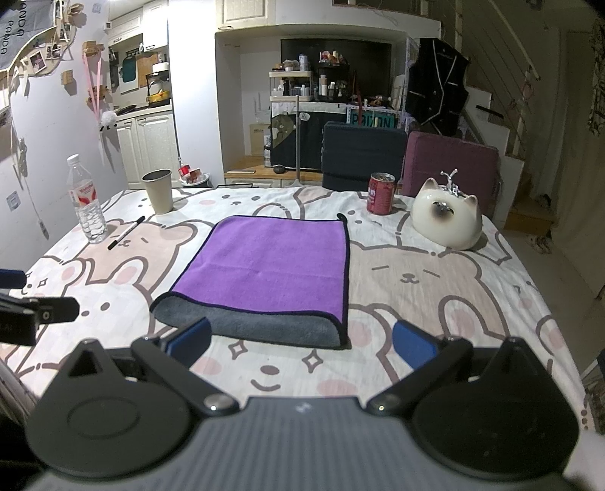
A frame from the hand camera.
Is the red can at (381, 188) more than 0.1 m wide, edge to edge? Write 1 for yes and 0 for no.
0
As seen in the photo, which lies farther from the camera: the red can at (381, 188) or the white cat-shaped ceramic at (446, 215)? Use a full sentence.
Between the red can at (381, 188) and the white cat-shaped ceramic at (446, 215), the more distant from the lens is the red can.
How much distance separates the camera from the black pen at (141, 219)? Use a full sentence.
The camera is separated from the black pen at (141, 219) by 0.645 m.
